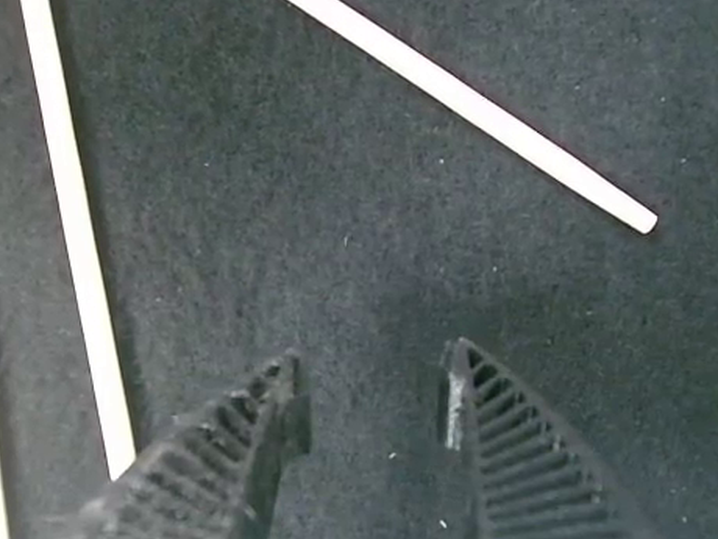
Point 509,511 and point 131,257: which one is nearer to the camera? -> point 509,511
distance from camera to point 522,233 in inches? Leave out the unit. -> 6.3
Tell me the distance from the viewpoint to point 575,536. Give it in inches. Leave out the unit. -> 3.6
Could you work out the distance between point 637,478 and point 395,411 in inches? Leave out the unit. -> 2.2
